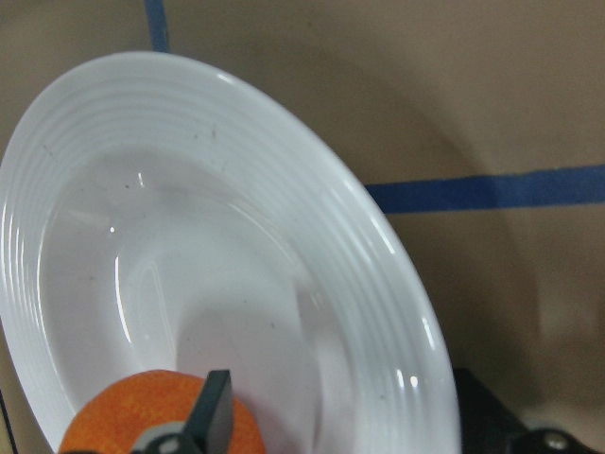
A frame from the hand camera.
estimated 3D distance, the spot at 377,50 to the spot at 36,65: 18.1 cm
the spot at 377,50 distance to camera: 13.1 cm
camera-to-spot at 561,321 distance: 12.2 cm
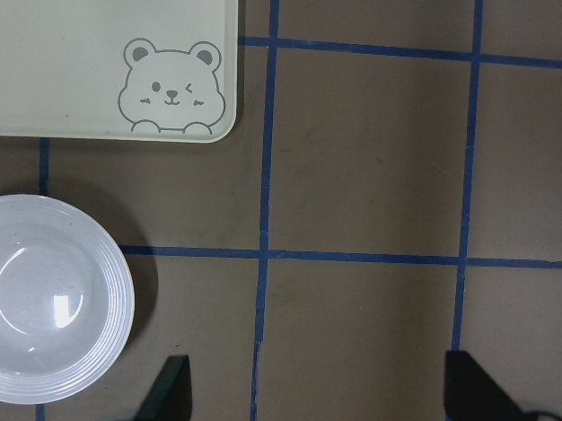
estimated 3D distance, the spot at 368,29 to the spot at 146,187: 30.8 cm
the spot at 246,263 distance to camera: 48.2 cm
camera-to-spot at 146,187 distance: 46.9 cm
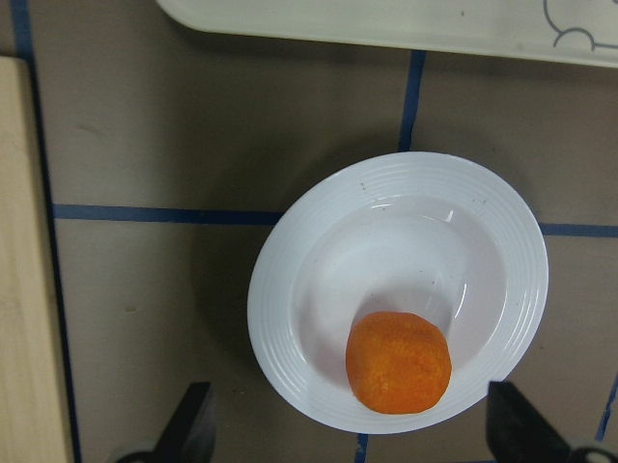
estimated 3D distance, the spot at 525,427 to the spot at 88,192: 28.1 cm
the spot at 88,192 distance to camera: 29.5 cm
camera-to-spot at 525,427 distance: 11.9 cm
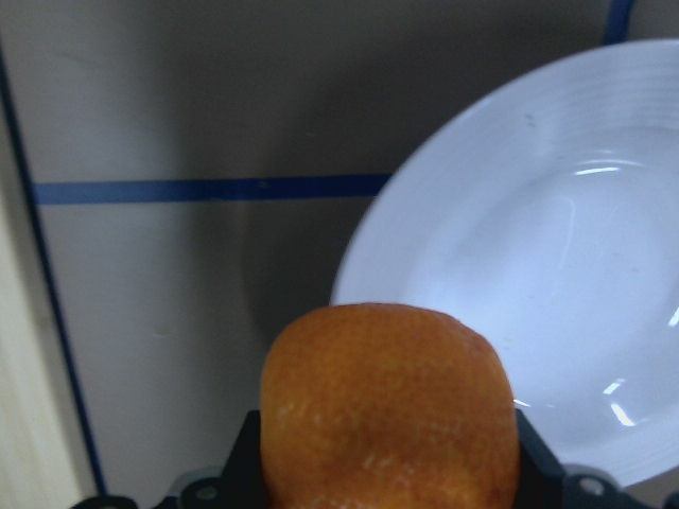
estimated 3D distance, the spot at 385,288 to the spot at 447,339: 5.8 cm
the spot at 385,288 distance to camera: 20.2 cm
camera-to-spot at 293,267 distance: 22.7 cm
